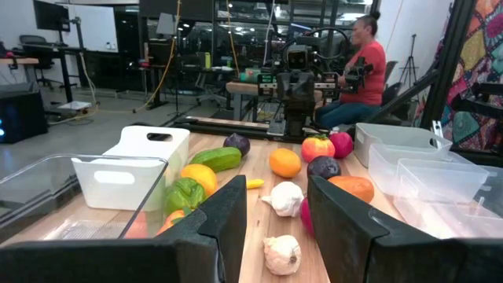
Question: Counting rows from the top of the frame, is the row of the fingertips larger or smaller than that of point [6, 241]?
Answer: Smaller

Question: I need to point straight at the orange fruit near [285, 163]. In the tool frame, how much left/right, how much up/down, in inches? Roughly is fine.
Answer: 2 inches to the right / 6 inches down

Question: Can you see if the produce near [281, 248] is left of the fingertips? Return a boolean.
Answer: False

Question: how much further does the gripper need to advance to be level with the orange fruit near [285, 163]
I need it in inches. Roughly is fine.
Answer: 15 inches

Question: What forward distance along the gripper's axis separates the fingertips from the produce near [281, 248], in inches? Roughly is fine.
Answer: 6 inches

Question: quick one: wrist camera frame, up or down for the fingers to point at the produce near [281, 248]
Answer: Down

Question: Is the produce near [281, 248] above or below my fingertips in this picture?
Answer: Below

